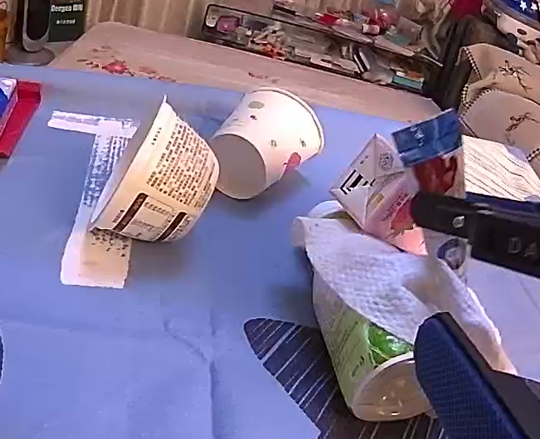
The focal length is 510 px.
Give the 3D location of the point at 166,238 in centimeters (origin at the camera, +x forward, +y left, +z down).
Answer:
(29.8, 6.1, 1.2)

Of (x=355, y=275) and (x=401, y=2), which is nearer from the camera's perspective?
(x=355, y=275)

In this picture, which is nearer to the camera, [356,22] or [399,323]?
[399,323]

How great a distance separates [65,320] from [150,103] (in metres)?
0.247

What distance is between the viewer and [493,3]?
2202 millimetres

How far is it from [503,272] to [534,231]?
25.1cm

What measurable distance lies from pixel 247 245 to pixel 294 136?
0.097 metres

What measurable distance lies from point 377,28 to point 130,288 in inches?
101.50

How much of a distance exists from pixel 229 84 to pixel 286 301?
181.0cm

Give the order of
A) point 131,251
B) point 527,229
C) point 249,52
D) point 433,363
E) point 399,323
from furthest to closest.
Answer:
point 249,52 → point 131,251 → point 399,323 → point 527,229 → point 433,363

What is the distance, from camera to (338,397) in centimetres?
25.7

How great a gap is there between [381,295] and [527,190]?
1.215 ft

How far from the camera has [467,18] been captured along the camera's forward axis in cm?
234.5

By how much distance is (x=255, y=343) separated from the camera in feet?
0.900

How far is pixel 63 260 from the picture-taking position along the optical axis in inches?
11.10

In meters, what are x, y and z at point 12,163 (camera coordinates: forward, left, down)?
(0.340, 0.189, -0.039)

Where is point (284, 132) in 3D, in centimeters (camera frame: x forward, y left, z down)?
(37.8, -1.1, -6.5)

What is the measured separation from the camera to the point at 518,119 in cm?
175.4

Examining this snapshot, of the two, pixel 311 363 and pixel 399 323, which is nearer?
pixel 399 323

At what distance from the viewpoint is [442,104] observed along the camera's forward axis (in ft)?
7.975

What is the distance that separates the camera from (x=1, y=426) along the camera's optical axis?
0.189 m

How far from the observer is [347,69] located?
2465 millimetres

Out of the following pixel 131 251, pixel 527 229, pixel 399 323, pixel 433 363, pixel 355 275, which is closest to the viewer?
pixel 433 363
